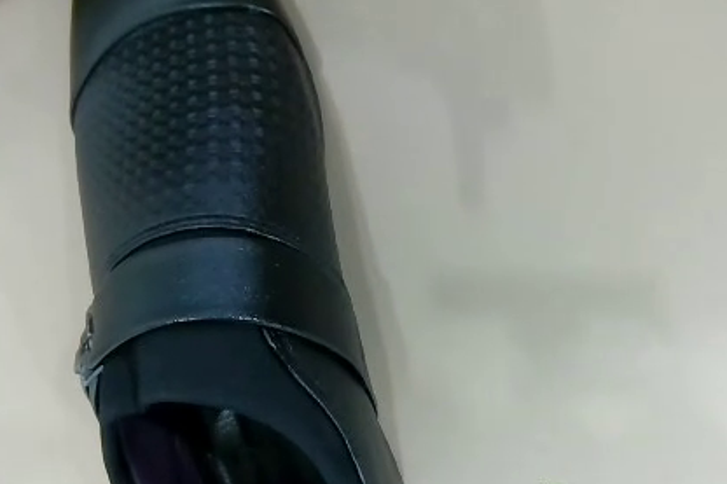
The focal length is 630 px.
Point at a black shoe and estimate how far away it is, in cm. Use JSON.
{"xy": [222, 362], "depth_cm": 13.2}
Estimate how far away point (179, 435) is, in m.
0.168
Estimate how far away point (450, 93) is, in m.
0.209
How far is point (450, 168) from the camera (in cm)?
21.5
